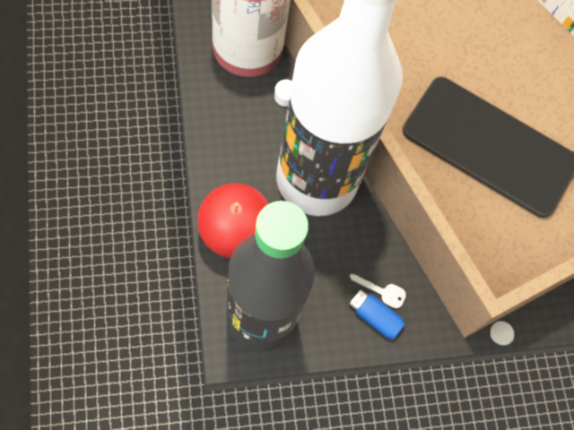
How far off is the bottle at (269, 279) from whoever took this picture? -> Around 506 millimetres
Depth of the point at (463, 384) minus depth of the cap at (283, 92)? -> Around 723 millimetres
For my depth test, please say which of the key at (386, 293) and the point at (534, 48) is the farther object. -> The point at (534, 48)
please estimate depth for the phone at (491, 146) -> Around 740 millimetres
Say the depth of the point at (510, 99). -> Around 769 millimetres
